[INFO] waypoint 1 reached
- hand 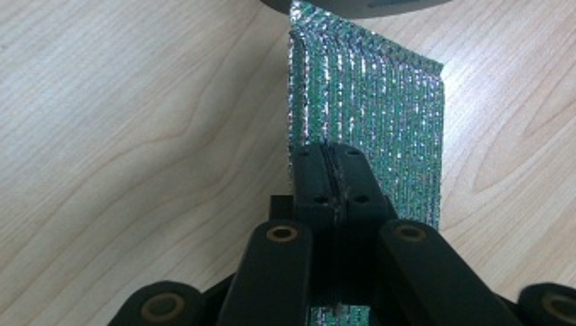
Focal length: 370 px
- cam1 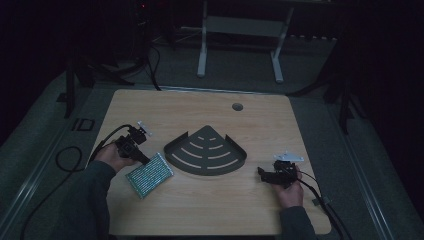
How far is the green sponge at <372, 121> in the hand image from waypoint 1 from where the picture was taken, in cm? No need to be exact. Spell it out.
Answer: fourteen centimetres
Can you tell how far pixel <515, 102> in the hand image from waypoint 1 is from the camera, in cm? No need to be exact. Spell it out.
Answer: eighteen centimetres
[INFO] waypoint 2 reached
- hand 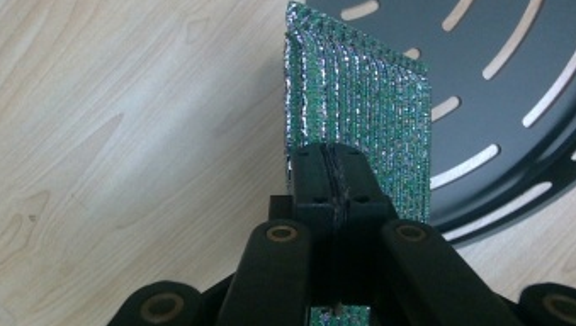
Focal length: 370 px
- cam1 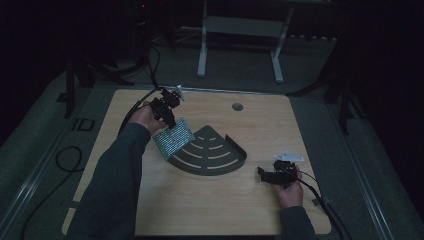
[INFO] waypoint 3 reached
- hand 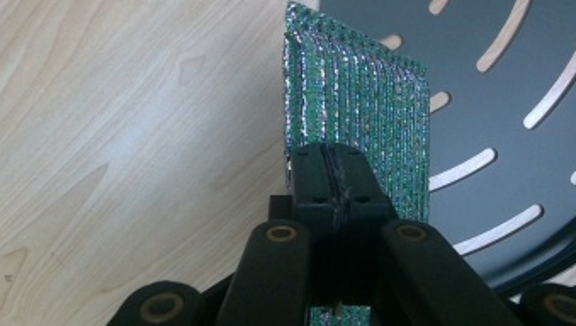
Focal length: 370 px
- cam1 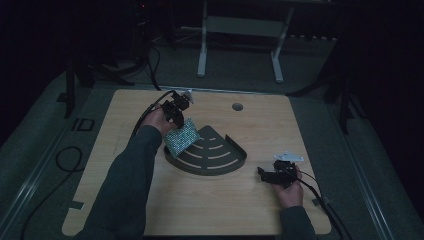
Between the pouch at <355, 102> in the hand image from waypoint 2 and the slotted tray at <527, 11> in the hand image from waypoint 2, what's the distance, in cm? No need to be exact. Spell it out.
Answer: seventeen centimetres
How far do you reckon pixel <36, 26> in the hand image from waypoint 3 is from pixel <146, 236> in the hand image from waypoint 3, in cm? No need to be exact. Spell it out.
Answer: fourteen centimetres
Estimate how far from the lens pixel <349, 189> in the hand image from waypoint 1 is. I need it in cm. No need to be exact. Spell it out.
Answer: nine centimetres
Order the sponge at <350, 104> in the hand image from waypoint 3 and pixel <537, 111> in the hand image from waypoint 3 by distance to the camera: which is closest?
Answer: the sponge at <350, 104> in the hand image from waypoint 3
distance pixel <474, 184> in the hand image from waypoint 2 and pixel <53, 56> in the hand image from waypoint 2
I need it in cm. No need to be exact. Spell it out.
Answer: twenty-nine centimetres
